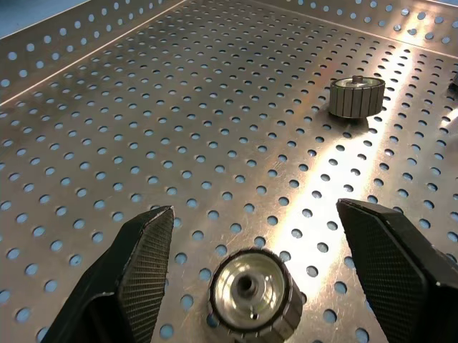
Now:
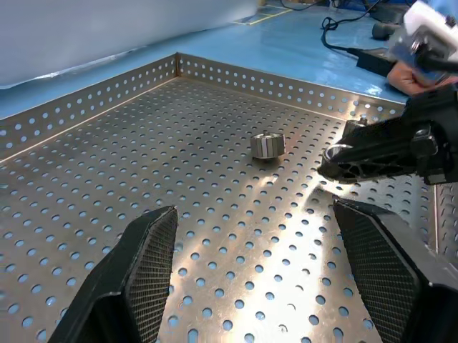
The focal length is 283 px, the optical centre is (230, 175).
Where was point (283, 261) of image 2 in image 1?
hidden
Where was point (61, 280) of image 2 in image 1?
hidden
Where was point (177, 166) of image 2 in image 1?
[223, 127]
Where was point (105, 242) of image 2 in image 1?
hidden
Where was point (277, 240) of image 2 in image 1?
hidden
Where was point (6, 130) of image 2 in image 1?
out of view
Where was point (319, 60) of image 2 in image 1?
out of view
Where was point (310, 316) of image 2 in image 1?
out of view
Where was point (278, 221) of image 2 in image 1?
hidden
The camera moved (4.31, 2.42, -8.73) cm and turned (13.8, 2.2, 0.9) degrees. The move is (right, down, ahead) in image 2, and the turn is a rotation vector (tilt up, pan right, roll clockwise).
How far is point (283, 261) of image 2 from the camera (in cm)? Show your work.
Match in image 1: hidden, so can't triangulate
Depth: about 21.5 cm
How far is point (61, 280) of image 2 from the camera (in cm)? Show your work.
Match in image 1: hidden, so can't triangulate
Depth: about 19.6 cm
